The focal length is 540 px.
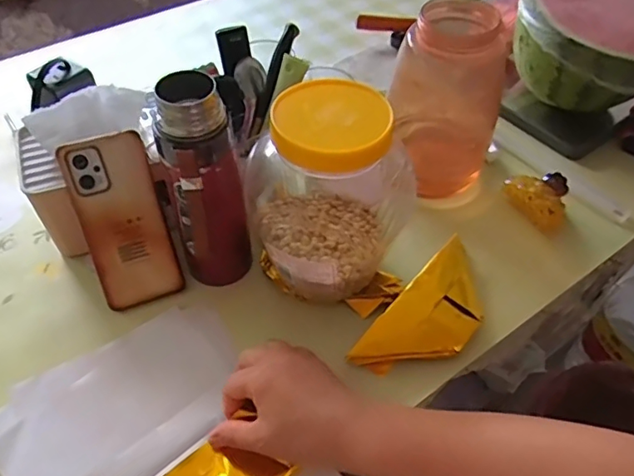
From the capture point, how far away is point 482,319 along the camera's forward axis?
519 millimetres

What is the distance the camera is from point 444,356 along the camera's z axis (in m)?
0.490

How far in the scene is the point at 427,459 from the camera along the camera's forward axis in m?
0.361

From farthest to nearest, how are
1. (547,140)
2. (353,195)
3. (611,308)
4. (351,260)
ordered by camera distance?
(611,308) → (547,140) → (353,195) → (351,260)

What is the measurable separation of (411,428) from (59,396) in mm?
304

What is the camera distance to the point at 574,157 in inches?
26.63

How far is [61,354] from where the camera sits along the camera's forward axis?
50.3cm

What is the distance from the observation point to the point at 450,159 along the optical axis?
1.904 ft

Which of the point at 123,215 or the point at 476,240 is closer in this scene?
the point at 123,215

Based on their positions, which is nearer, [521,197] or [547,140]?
[521,197]

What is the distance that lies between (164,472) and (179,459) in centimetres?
1.4

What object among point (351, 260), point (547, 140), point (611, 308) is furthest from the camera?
point (611, 308)

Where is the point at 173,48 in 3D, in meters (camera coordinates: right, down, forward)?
(-0.201, -0.266, 0.752)

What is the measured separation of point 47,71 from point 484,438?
544 mm

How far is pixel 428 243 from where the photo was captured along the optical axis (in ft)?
1.923

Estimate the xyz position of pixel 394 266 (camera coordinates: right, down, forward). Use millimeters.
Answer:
(86, 32, 590)

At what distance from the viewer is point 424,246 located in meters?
0.587

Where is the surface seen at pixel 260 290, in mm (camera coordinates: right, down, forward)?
(-57, 53, 544)

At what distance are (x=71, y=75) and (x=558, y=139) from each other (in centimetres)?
58.1

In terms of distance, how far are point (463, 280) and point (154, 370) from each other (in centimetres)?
31.1

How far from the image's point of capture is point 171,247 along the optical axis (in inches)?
21.06

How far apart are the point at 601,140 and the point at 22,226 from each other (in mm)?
711

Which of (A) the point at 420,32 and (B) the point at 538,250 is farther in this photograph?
(B) the point at 538,250
